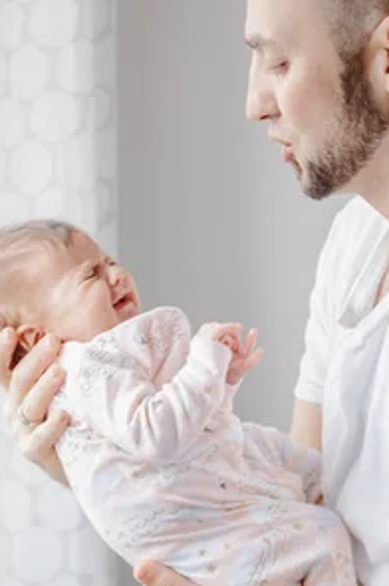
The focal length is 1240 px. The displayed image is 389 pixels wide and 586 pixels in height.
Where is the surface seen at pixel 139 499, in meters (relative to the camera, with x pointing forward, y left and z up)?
(1.34, 0.06, -0.22)

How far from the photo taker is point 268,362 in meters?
2.20

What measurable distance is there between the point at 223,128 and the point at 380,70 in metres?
0.99

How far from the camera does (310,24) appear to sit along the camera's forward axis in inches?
48.2

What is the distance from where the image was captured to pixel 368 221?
1448mm

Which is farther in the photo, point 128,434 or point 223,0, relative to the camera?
point 223,0

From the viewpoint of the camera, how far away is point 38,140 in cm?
192

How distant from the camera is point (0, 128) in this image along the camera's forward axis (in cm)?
191

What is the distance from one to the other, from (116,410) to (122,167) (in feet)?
3.12

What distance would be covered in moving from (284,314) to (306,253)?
117 mm

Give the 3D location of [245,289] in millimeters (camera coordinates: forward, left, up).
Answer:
(2212, -90, 7)

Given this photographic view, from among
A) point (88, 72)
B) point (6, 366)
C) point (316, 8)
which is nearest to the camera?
point (316, 8)

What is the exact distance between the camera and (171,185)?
2215 mm

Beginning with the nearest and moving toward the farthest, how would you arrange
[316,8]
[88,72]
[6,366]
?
[316,8] < [6,366] < [88,72]

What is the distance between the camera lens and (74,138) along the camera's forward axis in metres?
1.92

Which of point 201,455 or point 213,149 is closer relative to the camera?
point 201,455

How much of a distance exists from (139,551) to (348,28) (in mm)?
596

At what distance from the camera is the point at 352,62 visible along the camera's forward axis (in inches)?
47.9

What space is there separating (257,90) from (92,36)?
2.30ft

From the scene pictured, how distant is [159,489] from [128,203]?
3.15 ft

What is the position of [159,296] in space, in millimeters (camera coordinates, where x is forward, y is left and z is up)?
(2229, 62, -7)

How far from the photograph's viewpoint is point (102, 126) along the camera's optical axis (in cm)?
195

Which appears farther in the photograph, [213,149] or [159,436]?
[213,149]
